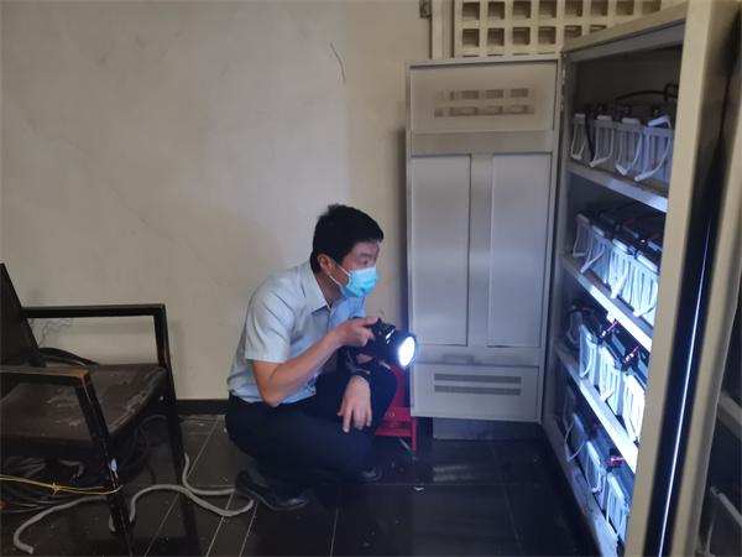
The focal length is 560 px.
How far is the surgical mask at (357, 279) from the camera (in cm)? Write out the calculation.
Edge pixels: (337, 283), (375, 283)
True size ≈ 11.3 cm
Size in pixels = 375 − 337 = 38 px
Depth = focal length × true size ÷ size in pixels = 560 × 11.3 ÷ 38 = 166.5 cm
